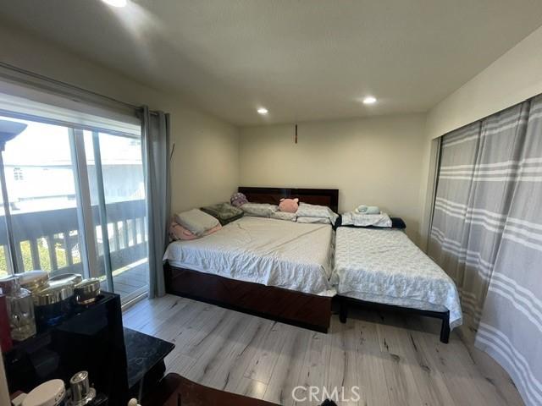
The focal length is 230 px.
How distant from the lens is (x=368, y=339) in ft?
6.49

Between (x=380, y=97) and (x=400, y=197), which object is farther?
(x=400, y=197)

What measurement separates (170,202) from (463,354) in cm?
312

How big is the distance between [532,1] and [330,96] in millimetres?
1666

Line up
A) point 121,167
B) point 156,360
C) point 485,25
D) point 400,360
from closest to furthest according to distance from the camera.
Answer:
point 156,360 < point 485,25 < point 400,360 < point 121,167

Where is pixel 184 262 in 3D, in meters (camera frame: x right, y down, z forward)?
(-0.97, 0.67, 2.54)

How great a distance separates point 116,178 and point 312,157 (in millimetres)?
2922

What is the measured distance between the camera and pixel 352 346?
6.24 ft

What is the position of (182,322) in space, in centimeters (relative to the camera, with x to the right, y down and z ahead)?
(-86, 116, 219)

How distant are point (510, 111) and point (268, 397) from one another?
112 inches

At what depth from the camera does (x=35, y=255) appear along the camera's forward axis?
69.2 inches

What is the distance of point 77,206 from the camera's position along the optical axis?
202 centimetres

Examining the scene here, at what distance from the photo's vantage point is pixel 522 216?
161cm

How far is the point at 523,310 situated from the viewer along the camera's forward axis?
5.02 feet

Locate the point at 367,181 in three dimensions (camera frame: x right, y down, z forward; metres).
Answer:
(1.61, -0.36, 3.76)

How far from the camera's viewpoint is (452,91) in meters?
2.52

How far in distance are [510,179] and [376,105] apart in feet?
5.71

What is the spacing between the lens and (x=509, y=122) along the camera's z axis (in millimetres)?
1860

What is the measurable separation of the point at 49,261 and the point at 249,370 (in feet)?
6.01

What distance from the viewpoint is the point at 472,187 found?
7.47 ft

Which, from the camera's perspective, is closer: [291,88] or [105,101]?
[105,101]

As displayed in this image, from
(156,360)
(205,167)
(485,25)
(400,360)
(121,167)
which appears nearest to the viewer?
(156,360)

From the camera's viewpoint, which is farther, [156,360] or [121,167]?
[121,167]
